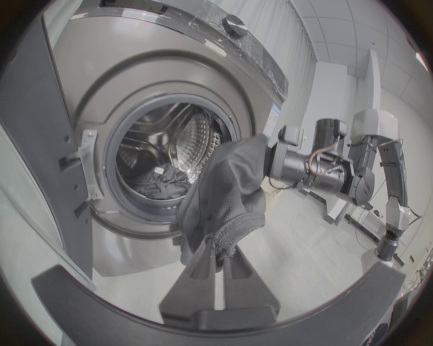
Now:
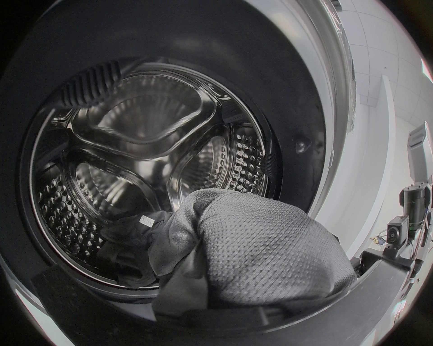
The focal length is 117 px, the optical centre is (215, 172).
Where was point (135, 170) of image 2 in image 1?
[148, 141]
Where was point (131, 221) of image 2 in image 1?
[149, 172]
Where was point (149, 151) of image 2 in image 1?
[153, 129]
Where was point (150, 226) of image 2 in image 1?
[161, 173]
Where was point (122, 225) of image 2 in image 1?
[143, 176]
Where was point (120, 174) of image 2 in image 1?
[139, 146]
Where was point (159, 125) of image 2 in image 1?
[158, 112]
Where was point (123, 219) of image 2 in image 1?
[143, 173]
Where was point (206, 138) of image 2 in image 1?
[190, 116]
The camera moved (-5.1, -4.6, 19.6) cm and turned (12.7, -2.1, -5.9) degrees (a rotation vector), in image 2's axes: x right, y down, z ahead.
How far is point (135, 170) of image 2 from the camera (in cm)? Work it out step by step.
Match in image 1: (148, 141)
Lens distortion: too large to triangulate
Estimated depth ≈ 24.9 cm
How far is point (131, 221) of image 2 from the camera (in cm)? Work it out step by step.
Match in image 1: (149, 172)
Lens distortion: too large to triangulate
Estimated depth ≈ 22.9 cm
